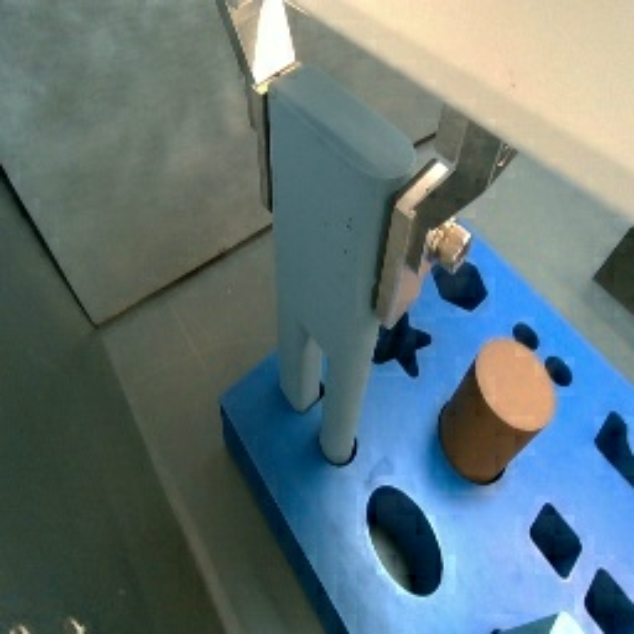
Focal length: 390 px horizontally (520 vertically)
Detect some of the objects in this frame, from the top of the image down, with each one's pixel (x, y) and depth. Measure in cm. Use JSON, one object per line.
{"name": "light blue block", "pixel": [338, 164], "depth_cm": 11.5}
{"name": "brown cylinder", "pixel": [506, 397], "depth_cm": 18.8}
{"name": "blue shape sorter board", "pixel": [555, 533], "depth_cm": 22.2}

